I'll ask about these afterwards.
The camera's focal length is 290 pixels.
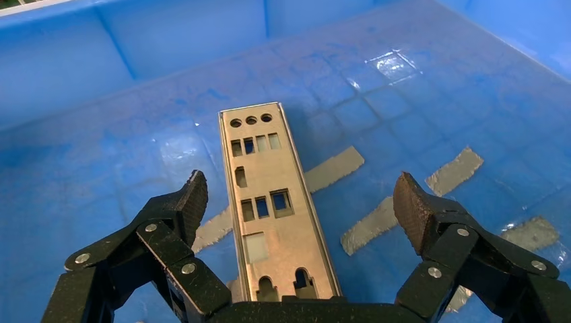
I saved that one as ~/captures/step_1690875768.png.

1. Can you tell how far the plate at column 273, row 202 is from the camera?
166 mm
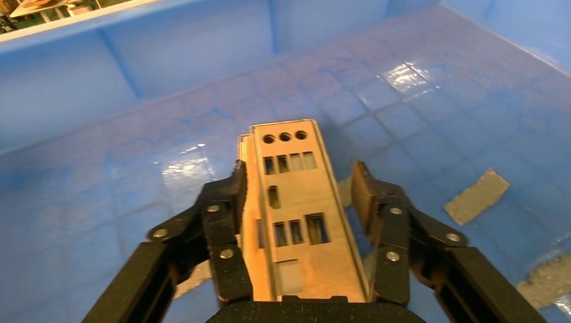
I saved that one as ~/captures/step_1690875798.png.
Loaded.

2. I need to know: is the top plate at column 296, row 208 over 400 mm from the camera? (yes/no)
no
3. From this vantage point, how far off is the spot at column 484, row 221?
169 mm
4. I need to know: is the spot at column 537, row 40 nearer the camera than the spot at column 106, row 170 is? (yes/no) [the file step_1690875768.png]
no
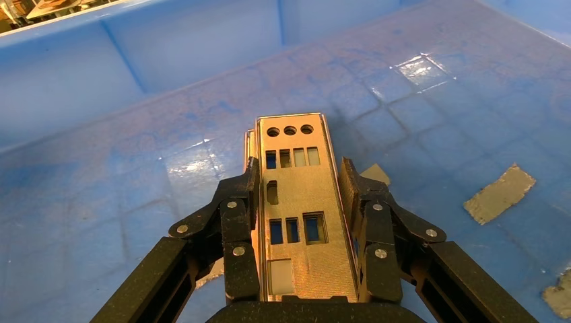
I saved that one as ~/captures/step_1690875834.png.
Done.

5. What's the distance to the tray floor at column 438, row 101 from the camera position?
210 mm
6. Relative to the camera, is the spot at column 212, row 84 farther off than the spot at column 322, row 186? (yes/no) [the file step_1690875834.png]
yes
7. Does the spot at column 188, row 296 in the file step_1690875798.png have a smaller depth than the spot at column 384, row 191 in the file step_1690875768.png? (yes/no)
yes
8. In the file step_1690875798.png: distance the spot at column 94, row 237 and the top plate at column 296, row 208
124 mm
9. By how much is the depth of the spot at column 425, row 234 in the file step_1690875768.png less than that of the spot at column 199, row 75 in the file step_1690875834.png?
116 mm
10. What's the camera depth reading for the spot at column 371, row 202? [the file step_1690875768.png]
183 mm
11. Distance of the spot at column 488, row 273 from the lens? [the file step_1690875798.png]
86 mm
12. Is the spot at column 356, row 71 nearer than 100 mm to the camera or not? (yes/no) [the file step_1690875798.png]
no
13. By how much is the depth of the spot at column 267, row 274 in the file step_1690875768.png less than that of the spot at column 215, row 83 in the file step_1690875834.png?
96 mm
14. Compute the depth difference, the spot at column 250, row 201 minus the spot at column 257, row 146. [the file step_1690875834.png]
-50 mm
